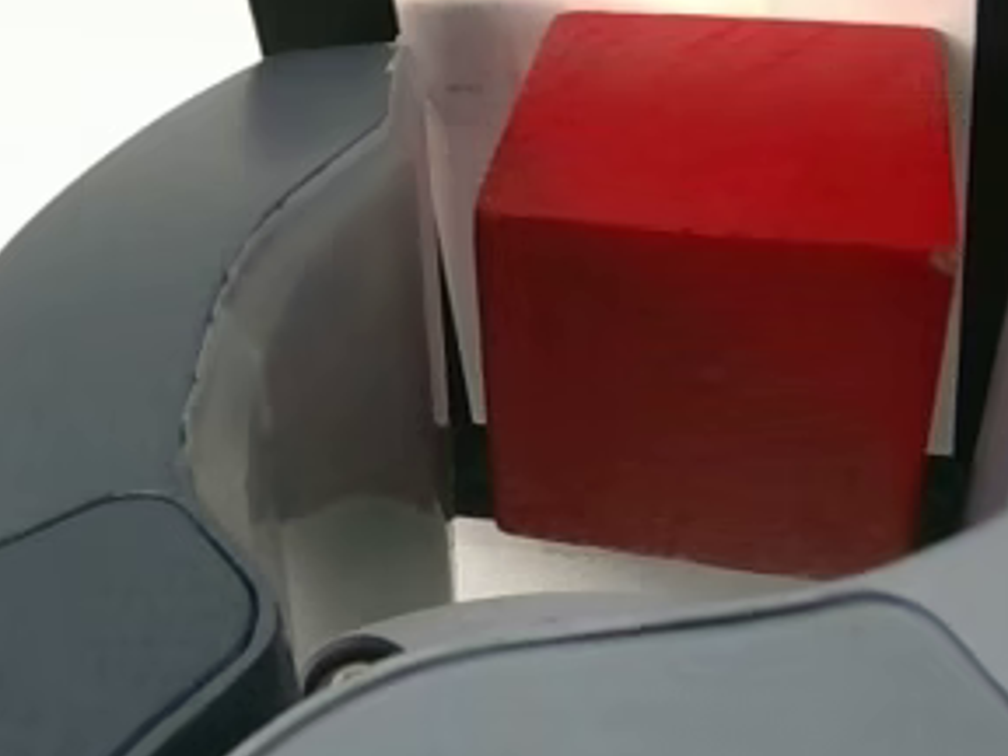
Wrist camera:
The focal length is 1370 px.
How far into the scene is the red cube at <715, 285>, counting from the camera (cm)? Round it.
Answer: About 12 cm.
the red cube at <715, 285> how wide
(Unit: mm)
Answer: About 39 mm.
